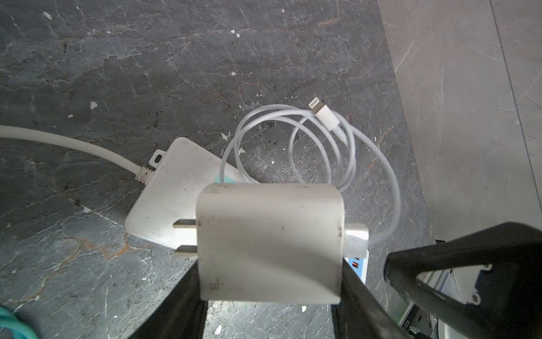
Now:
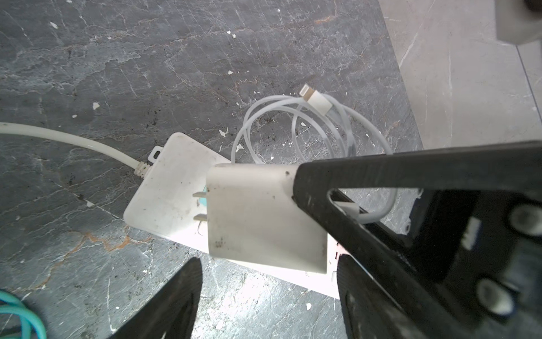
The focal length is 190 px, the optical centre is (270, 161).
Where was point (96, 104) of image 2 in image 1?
[93, 104]
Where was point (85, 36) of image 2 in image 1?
[82, 29]
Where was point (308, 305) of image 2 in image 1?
[303, 307]
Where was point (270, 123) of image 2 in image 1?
[272, 127]
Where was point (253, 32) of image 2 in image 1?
[257, 32]
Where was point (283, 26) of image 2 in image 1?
[286, 27]
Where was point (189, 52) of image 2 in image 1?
[192, 51]
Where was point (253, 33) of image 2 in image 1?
[257, 33]
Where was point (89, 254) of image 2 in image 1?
[86, 262]
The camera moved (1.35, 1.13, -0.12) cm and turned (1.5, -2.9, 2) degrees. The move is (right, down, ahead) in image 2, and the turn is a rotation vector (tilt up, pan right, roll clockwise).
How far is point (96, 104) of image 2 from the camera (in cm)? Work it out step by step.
Match in image 1: (93, 104)
Lens distortion: small
Without the rotation = (93, 104) rotated by (-1.5, 2.9, -2) degrees = (110, 117)
Disparity in x = 110 - 96 = 14 px
Pixels from centre = 110 - 270 = -160 px
Depth = (focal length * move right - pixels from centre * move ahead) / disparity = (190 * 1.35 - (-160) * (-0.12)) / 14 = (256.5 - 19.2) / 14 = 237.3 / 14 = 16.9 cm
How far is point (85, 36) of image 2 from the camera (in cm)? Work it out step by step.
Match in image 1: (82, 29)
Lens distortion: small, but non-square pixels can throw off triangulation
Estimated depth ≈ 16.9 cm
